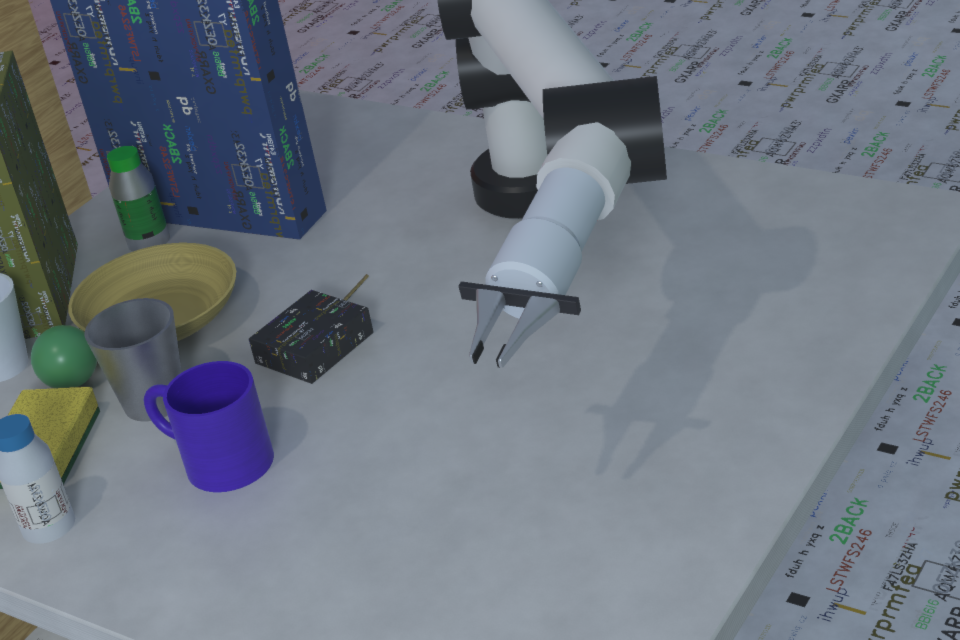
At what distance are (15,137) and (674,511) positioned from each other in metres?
0.700

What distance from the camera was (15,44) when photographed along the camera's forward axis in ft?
6.793

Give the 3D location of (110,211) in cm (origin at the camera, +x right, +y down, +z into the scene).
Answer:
(-38.5, -11.3, 171.2)

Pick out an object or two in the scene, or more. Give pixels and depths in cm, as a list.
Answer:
- cup [140,359]: 134.8 cm
- mug [218,436]: 126.9 cm

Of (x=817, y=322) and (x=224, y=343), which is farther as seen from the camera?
(x=224, y=343)

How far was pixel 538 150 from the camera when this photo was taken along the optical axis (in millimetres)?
1562

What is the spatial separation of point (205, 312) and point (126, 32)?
0.294 meters

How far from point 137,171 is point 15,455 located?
43.2 cm

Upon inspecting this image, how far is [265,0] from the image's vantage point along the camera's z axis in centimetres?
149.9

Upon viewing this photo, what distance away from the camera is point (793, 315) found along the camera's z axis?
54.43 inches

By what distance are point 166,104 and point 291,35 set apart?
7.705 ft

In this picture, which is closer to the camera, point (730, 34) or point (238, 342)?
point (238, 342)

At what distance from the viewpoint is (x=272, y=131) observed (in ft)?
5.050

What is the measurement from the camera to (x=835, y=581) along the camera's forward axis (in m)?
2.153

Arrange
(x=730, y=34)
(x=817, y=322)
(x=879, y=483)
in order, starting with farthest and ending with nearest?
(x=730, y=34)
(x=879, y=483)
(x=817, y=322)

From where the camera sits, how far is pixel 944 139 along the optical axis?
3.041 m

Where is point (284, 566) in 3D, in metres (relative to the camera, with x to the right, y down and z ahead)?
(-0.145, 0.183, 1.217)

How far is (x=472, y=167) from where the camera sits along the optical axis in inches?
63.24
